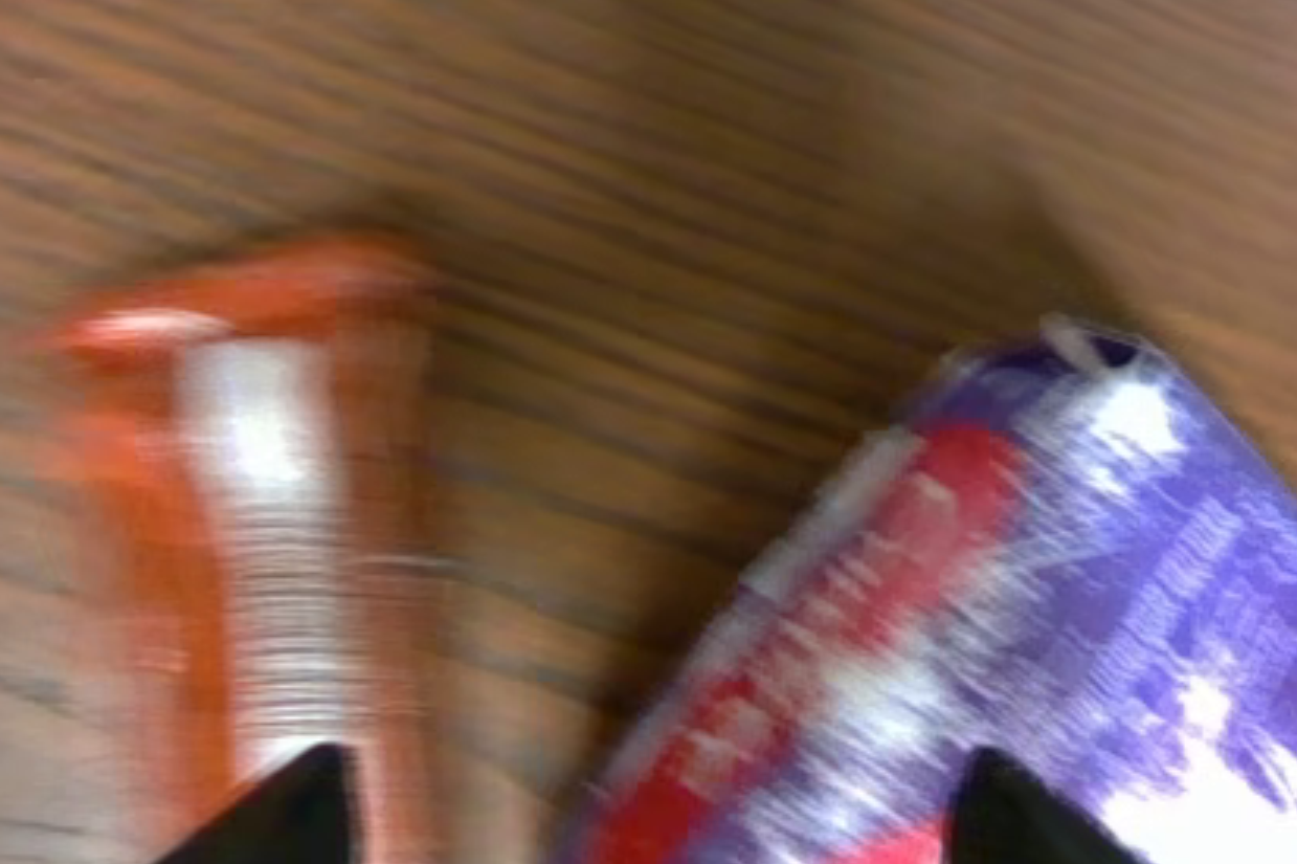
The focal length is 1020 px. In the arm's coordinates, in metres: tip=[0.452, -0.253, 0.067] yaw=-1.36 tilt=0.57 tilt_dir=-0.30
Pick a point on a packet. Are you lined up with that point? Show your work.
Packet: at (1059, 601)
Spot straight below the gripper: (500, 665)
Gap right in the image ~ 0.061 m
Gap up in the image ~ 0.016 m
Image right, in the arm's axes = (cos(yaw), sin(yaw)) = (cos(-1.36), sin(-1.36)) = (0.209, -0.978)
Image up, in the arm's axes = (-sin(yaw), cos(yaw)) = (0.978, 0.209)
Move = gap right * image right + gap up * image up = 0.061 * (0.209, -0.978) + 0.016 * (0.978, 0.209) = (0.028, -0.056) m
New position = tip + move = (0.452, -0.253) + (0.028, -0.056) = (0.480, -0.309) m
Length of the move = sqrt(0.028**2 + (-0.056)**2) = 0.063 m
Lined up (within 0.02 m)? 0.063 >= 0.02, so no
